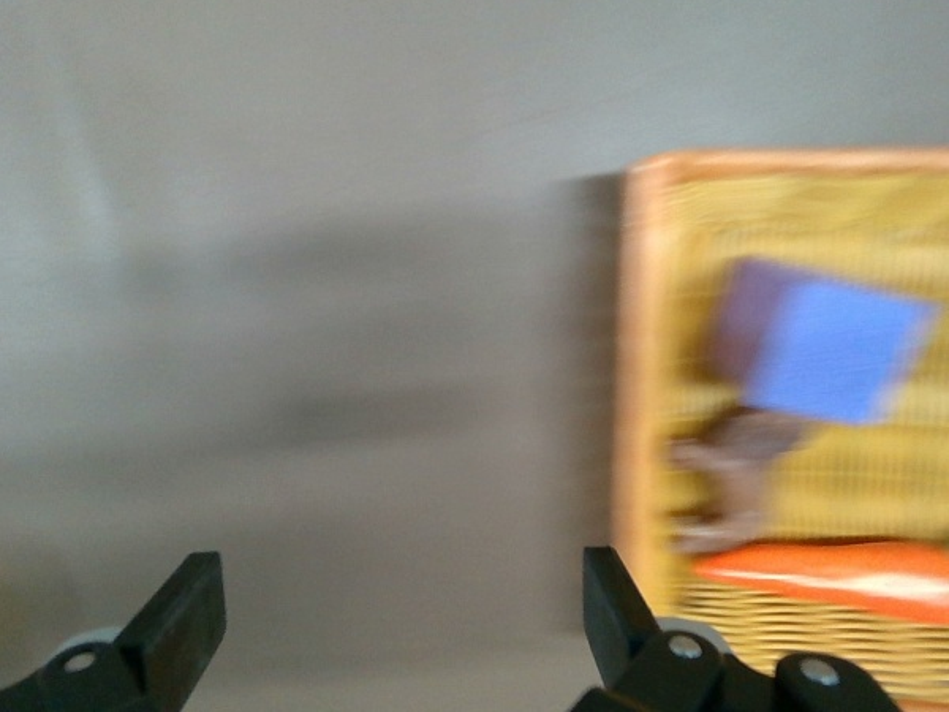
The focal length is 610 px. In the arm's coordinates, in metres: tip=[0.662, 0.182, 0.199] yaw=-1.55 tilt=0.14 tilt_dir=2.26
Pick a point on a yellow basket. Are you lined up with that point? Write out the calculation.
Yellow basket: pixel (856, 214)
Going straight down, the gripper lands at: (461, 368)
Error right in the picture ≈ 0.197 m
Error up in the picture ≈ 0.087 m
Picture right, in the arm's axes = (cos(yaw), sin(yaw)) = (cos(-1.55), sin(-1.55)) = (0.021, -1.000)
Picture up, in the arm's axes = (-sin(yaw), cos(yaw)) = (1.000, 0.021)
Move = error right * picture right + error up * picture up = 0.197 * (0.021, -1.000) + 0.087 * (1.000, 0.021) = (0.091, -0.195) m
Target = tip + move = (0.662, 0.182) + (0.091, -0.195) = (0.753, -0.013) m
Length of the move = sqrt(0.091^2 + (-0.195)^2) = 0.215 m
Lined up (within 0.02 m)? 0.215 >= 0.02, so no
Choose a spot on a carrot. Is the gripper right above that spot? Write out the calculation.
Carrot: pixel (894, 578)
Going straight down, the gripper lands at: (461, 368)
Error right in the picture ≈ 0.242 m
Error up in the picture ≈ -0.112 m
Picture right, in the arm's axes = (cos(yaw), sin(yaw)) = (cos(-1.55), sin(-1.55)) = (0.021, -1.000)
Picture up, in the arm's axes = (-sin(yaw), cos(yaw)) = (1.000, 0.021)
Move = error right * picture right + error up * picture up = 0.242 * (0.021, -1.000) + (-0.112) * (1.000, 0.021) = (-0.107, -0.244) m
Target = tip + move = (0.662, 0.182) + (-0.107, -0.244) = (0.555, -0.062) m
Length of the move = sqrt((-0.107)^2 + (-0.244)^2) = 0.266 m
Lined up (within 0.02 m)? 0.266 >= 0.02, so no
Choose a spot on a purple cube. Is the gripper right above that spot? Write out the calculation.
Purple cube: pixel (813, 344)
Going straight down, the gripper lands at: (461, 368)
Error right in the picture ≈ 0.164 m
Error up in the picture ≈ 0.031 m
Picture right, in the arm's axes = (cos(yaw), sin(yaw)) = (cos(-1.55), sin(-1.55)) = (0.021, -1.000)
Picture up, in the arm's axes = (-sin(yaw), cos(yaw)) = (1.000, 0.021)
Move = error right * picture right + error up * picture up = 0.164 * (0.021, -1.000) + 0.031 * (1.000, 0.021) = (0.034, -0.163) m
Target = tip + move = (0.662, 0.182) + (0.034, -0.163) = (0.696, 0.019) m
Length of the move = sqrt(0.034^2 + (-0.163)^2) = 0.167 m
Lined up (within 0.02 m)? 0.167 >= 0.02, so no
